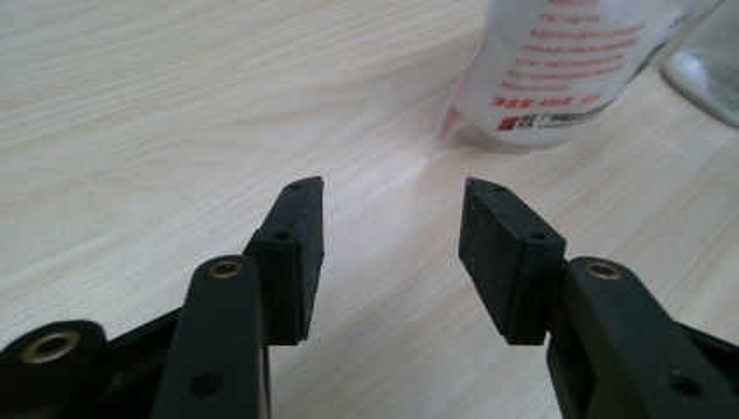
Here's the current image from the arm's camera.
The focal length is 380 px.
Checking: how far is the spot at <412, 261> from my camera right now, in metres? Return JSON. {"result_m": 0.155}
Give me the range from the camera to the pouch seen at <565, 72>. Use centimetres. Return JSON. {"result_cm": 14.8}
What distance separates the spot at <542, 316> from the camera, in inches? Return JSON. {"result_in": 3.3}
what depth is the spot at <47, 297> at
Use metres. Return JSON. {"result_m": 0.129}
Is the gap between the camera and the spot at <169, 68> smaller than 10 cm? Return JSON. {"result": false}
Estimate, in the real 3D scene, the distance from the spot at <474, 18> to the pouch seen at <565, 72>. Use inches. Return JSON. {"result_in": 5.3}
